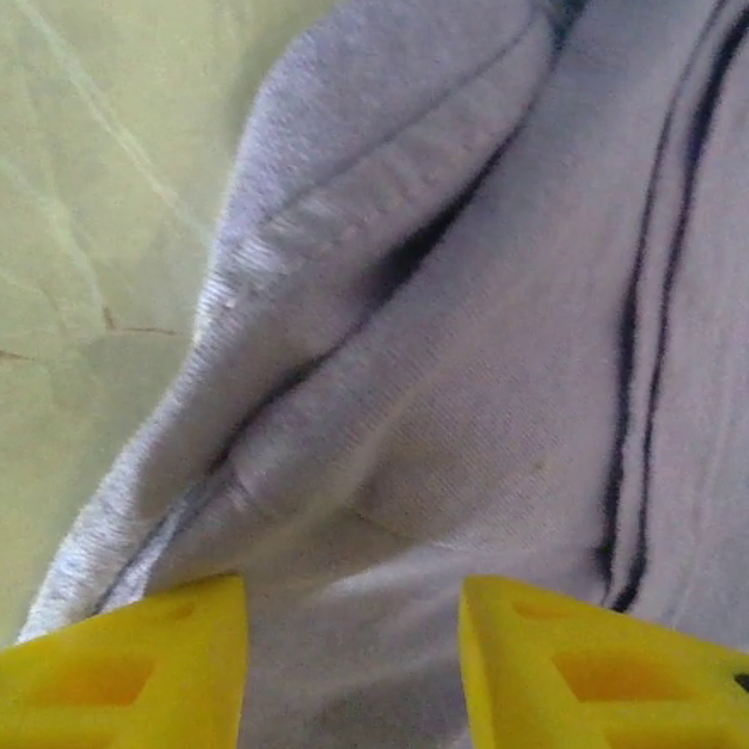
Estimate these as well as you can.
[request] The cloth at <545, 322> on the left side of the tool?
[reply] No
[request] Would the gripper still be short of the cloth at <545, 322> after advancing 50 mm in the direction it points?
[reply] No
